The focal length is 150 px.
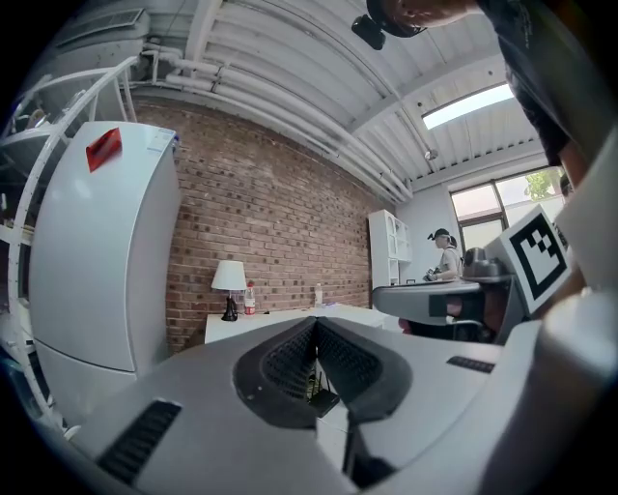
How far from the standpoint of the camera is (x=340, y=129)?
1.286 m

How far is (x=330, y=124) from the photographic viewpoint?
1.224 meters

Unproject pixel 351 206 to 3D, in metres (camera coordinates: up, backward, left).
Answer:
(0.536, -1.887, -0.564)

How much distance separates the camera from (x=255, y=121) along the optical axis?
1.188 m

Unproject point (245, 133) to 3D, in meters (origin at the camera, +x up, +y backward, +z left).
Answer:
(1.071, -1.123, 0.612)

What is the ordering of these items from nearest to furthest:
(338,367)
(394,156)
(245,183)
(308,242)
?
(338,367), (245,183), (308,242), (394,156)

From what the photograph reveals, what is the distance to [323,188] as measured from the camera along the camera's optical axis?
1.617 metres

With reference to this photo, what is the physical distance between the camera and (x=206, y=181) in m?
0.898

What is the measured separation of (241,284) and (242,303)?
0.837 ft

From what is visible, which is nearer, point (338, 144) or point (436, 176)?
point (338, 144)

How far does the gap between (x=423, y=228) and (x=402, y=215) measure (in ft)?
1.785

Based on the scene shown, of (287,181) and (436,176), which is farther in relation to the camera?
(436,176)

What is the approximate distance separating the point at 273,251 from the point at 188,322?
0.791 metres

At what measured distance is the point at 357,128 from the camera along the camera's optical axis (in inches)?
55.81

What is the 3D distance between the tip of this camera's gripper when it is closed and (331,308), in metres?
1.234

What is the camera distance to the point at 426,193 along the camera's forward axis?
2.367 m

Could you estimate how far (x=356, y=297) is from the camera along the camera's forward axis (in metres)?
1.672

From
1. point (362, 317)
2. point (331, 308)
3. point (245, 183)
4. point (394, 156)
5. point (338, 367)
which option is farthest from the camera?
point (394, 156)

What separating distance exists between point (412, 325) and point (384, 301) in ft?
0.155

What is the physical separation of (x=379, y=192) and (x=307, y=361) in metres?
2.940

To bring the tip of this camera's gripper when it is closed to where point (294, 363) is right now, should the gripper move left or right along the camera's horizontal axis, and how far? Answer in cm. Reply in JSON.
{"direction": "left", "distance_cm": 1.7}

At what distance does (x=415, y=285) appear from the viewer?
0.406 feet

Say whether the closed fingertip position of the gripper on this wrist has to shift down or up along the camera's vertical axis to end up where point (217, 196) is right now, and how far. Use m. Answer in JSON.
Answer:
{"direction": "up", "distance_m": 0.418}

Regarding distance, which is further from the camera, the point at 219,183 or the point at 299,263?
the point at 299,263

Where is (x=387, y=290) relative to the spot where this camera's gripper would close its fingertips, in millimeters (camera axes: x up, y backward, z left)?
(10, -21, -69)

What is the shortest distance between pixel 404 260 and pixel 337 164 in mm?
1735

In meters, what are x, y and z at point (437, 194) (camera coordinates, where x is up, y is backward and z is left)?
(0.985, -2.182, -2.445)
